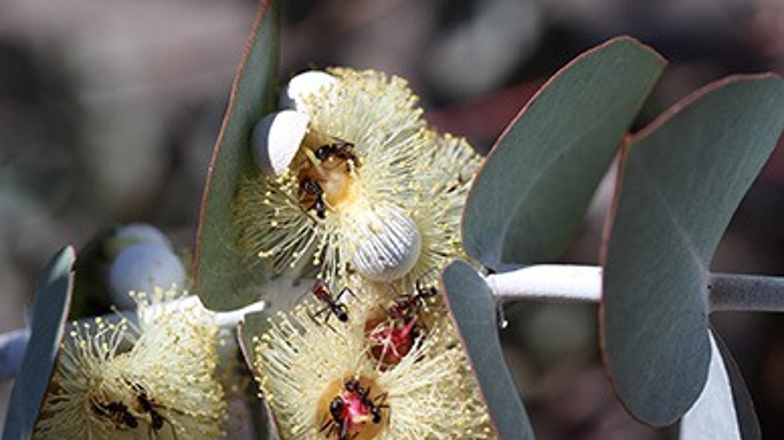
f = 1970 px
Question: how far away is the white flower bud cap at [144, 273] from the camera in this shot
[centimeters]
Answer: 22.6 cm

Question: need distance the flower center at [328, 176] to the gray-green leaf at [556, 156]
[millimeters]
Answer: 24 mm

